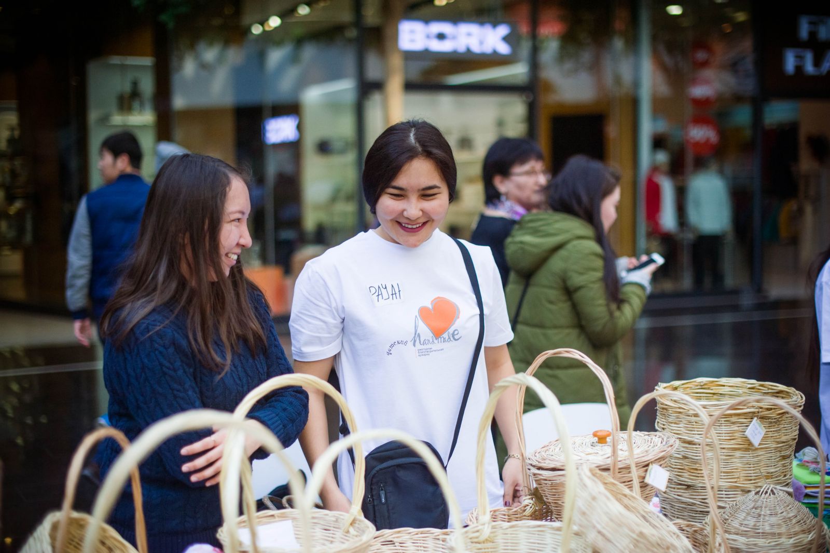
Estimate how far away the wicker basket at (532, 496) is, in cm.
183.0
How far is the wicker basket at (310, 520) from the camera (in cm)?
149.0
